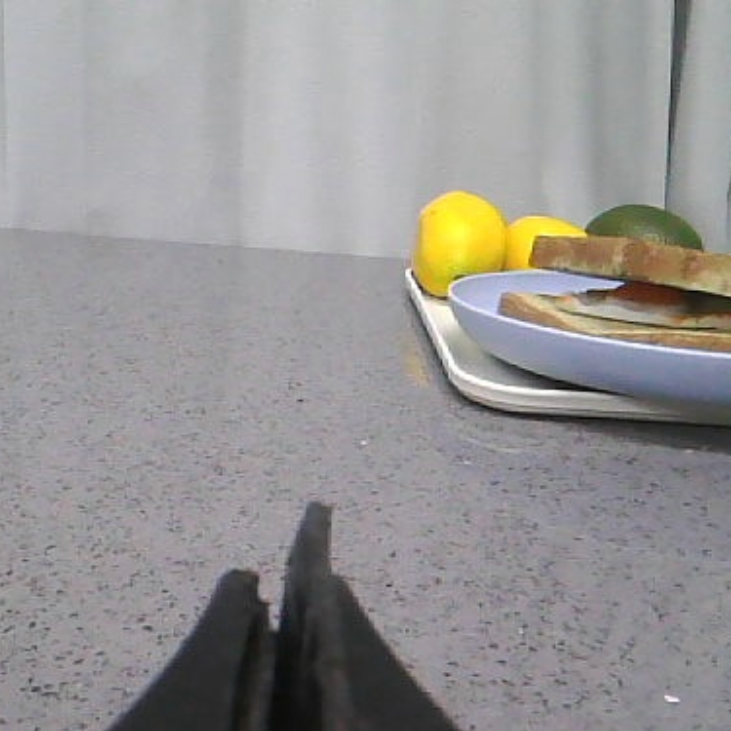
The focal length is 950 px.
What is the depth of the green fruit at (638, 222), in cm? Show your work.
Real span ≈ 6.5 cm
Edge pixels: (595, 216), (695, 230)
Span in pixels = √((695 - 595)² + (230 - 216)²) = 101 px
Depth = focal length × real span / span in pixels = 950 × 6.5 / 101 = 61.1 cm
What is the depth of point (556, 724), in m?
0.251
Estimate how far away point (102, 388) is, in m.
0.458
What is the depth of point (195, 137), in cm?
74.4
